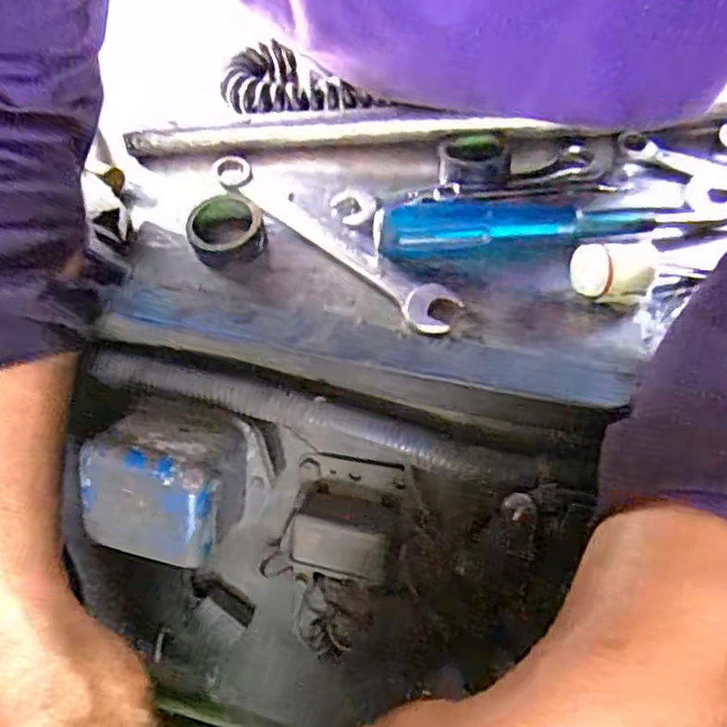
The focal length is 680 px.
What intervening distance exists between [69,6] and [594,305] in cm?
27.0

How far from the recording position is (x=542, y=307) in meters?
0.34

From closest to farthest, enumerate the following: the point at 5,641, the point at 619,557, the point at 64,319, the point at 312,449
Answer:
the point at 619,557
the point at 5,641
the point at 64,319
the point at 312,449

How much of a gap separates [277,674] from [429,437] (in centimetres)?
18.2

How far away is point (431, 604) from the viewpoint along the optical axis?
0.34 metres

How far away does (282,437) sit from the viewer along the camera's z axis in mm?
355

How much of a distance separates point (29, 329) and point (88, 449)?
0.189ft

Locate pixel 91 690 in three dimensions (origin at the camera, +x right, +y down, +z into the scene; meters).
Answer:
(-0.111, 0.133, 0.275)

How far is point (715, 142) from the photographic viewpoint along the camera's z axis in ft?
1.26

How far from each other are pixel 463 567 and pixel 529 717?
0.430ft

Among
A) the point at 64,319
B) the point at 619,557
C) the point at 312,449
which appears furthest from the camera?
the point at 312,449

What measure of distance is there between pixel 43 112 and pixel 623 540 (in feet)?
0.98

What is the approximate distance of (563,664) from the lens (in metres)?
0.20

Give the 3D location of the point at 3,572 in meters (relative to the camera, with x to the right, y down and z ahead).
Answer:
(-0.143, 0.083, 0.268)

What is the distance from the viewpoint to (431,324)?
0.33 metres

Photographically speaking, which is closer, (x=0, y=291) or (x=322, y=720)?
(x=0, y=291)

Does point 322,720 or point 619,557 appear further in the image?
point 322,720

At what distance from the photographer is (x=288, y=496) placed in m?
0.37

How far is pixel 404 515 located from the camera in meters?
0.34

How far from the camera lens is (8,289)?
0.28 meters

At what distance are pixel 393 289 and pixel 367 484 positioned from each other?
0.332 feet

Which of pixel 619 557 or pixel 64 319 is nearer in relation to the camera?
pixel 619 557

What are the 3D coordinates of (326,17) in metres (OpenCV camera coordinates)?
(-0.016, -0.144, 0.281)
